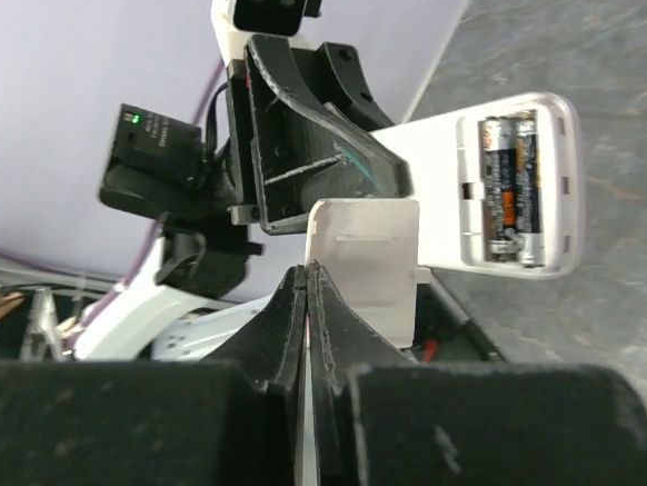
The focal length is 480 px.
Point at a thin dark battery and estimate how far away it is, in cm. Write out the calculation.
Position in the image: (496, 125)
Edges: (497, 118), (503, 253)
Size in pixels = √((503 − 497)² + (253 − 118)²) = 135 px
True size ≈ 4.1 cm
Distance from the camera = focal length × true size ÷ size in pixels = 480 × 4.1 ÷ 135 = 14.6 cm
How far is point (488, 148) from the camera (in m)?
0.149
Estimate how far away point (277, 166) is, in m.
0.237
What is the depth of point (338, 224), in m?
0.147
